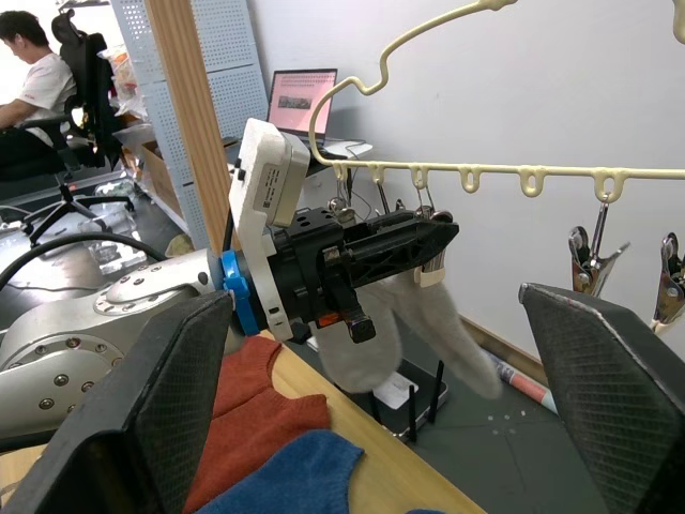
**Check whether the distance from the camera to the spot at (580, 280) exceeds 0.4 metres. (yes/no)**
No

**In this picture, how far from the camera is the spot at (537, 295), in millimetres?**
Approx. 100 millimetres

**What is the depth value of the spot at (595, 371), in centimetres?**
Approx. 7.6 centimetres

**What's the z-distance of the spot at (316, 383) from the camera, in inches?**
Approx. 17.6 inches

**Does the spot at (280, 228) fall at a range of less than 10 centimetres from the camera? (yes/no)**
No

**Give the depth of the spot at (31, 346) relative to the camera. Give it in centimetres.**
Approx. 18.9 centimetres

